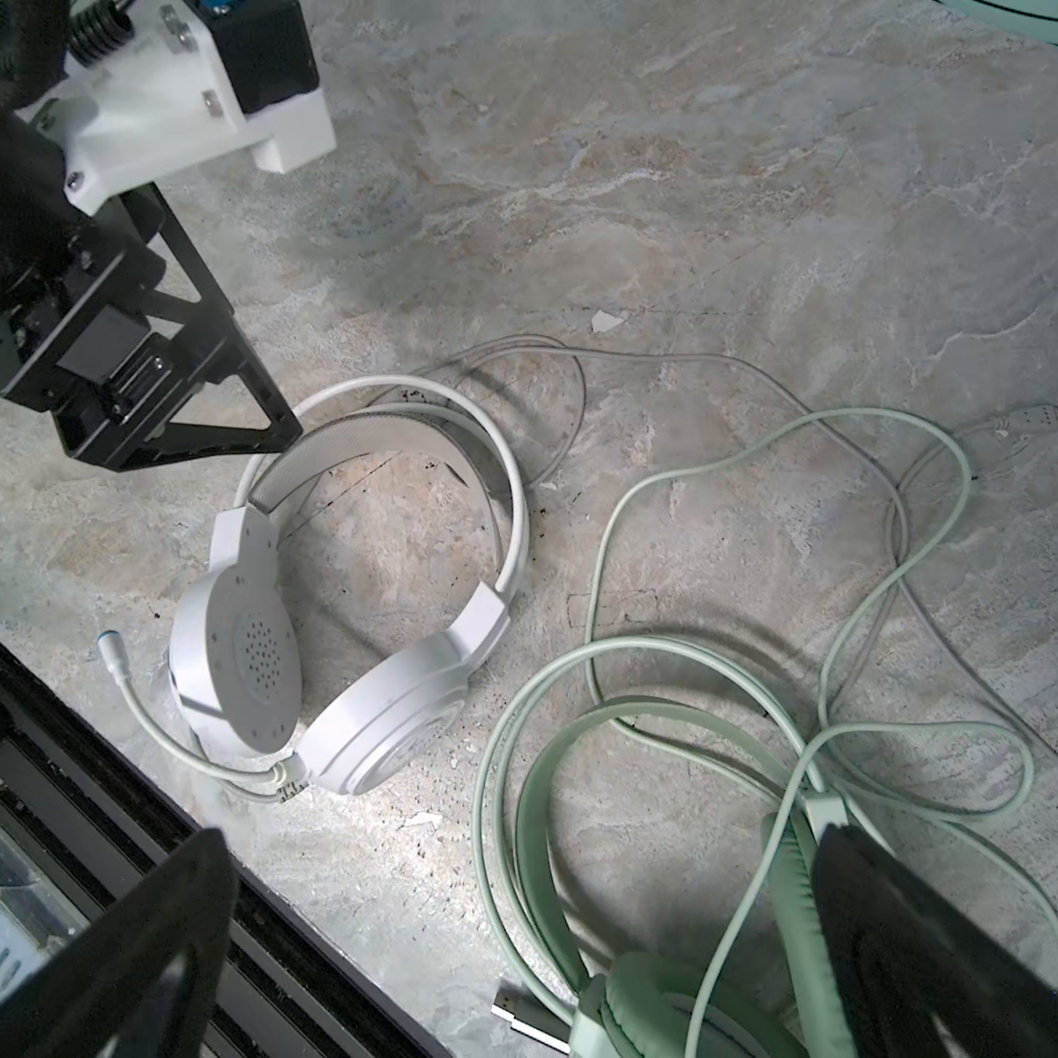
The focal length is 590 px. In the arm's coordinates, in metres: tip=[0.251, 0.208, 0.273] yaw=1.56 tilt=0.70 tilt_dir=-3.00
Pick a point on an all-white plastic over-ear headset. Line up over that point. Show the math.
All-white plastic over-ear headset: pixel (231, 633)
Going straight down, the gripper lands at: (570, 727)
Gap right in the picture ≈ -0.175 m
Gap up in the picture ≈ 0.045 m
Picture right, in the arm's axes = (cos(yaw), sin(yaw)) = (cos(1.56), sin(1.56)) = (0.011, 1.000)
Picture up, in the arm's axes = (-sin(yaw), cos(yaw)) = (-1.000, 0.011)
Move = gap right · picture right + gap up · picture up = -0.175 · (0.011, 1.000) + 0.045 · (-1.000, 0.011) = (-0.047, -0.175) m
Target = tip + move = (0.251, 0.208) + (-0.047, -0.175) = (0.204, 0.033) m
Length of the move = √((-0.047)² + (-0.175)²) = 0.181 m
Lined up before the move (within 0.02 m)? 0.181 ≥ 0.02, so no
